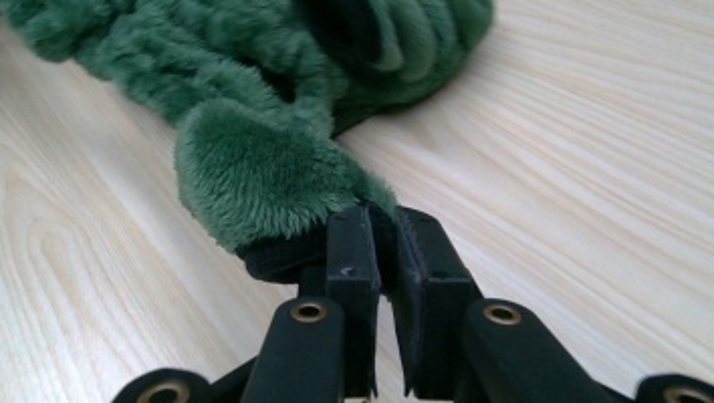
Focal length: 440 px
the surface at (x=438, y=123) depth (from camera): 230 mm
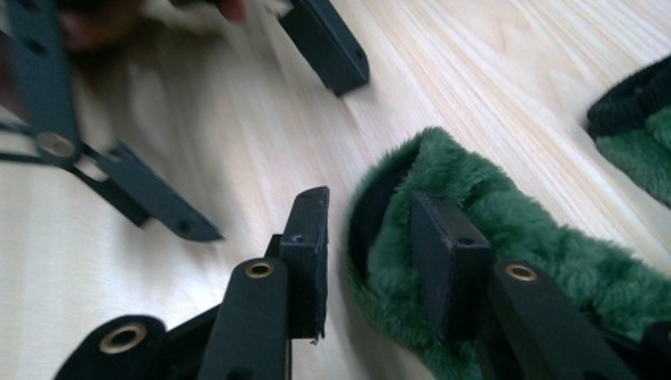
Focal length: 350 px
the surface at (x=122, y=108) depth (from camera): 153 mm
